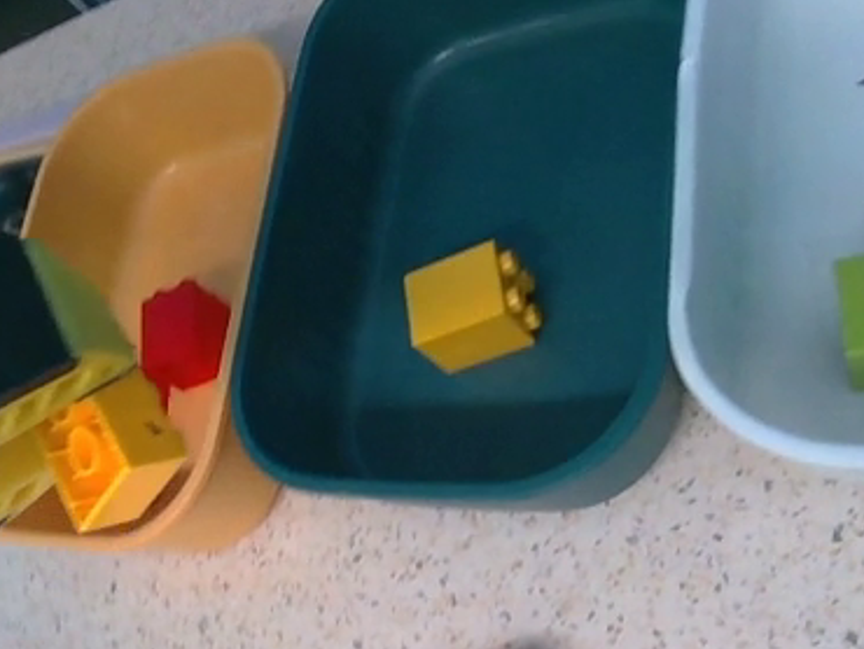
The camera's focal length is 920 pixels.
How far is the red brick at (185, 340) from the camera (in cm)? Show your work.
Real span: about 5.3 cm
Opposite edges: (185, 281), (185, 391)
Span in the image = 391 - 281 = 110 px
Depth = focal length * real span / span in the image = 920 * 5.3 / 110 = 44.3 cm
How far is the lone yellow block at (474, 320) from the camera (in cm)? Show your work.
Real span: about 4.4 cm
Opposite edges: (451, 256), (489, 361)
Span in the image = sqrt((489 - 451)^2 + (361 - 256)^2) = 112 px
Depth = focal length * real span / span in the image = 920 * 4.4 / 112 = 36.1 cm
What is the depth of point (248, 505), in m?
0.388
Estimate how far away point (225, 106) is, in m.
0.463
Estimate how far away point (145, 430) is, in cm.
23.0
